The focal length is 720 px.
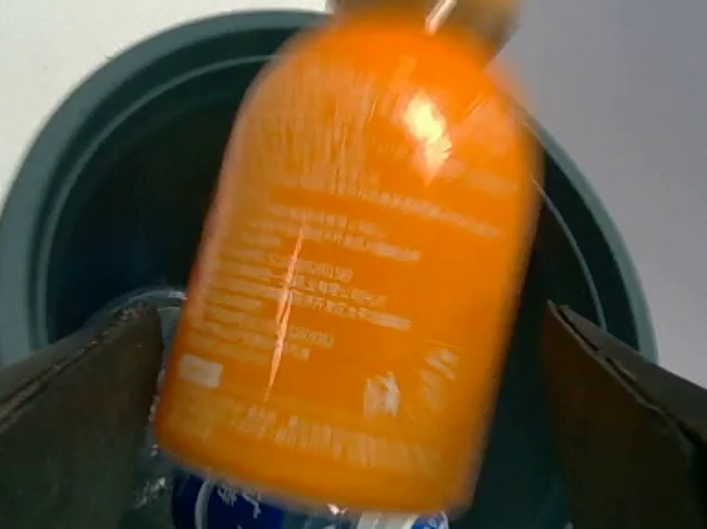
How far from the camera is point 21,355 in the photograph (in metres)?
0.186

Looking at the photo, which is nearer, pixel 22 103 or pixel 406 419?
pixel 406 419

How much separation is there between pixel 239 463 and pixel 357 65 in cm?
7.4

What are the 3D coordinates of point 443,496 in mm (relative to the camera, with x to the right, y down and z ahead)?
(16, 40, 126)

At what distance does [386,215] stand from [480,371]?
0.034 metres

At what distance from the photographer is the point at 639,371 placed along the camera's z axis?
0.105 meters

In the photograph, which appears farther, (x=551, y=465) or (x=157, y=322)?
(x=551, y=465)

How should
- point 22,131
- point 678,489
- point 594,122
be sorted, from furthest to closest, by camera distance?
1. point 594,122
2. point 22,131
3. point 678,489

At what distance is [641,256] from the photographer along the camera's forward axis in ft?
1.832

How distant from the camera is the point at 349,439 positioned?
4.70 inches

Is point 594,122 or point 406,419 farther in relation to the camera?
point 594,122

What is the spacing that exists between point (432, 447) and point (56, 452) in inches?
2.35

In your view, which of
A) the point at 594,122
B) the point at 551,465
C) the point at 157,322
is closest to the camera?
the point at 157,322

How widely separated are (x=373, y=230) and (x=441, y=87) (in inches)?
1.25

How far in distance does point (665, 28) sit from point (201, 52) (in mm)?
348

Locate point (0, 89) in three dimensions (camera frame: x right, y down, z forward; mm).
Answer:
(-236, -118, 484)

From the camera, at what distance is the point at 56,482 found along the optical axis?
10.5cm

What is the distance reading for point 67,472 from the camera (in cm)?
11.0

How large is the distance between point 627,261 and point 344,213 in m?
0.196

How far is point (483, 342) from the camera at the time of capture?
133 mm

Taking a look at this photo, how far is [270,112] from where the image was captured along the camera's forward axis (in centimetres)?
13.7

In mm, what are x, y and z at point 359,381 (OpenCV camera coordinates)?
(1, 19, 121)

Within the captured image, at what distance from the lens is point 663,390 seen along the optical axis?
98mm
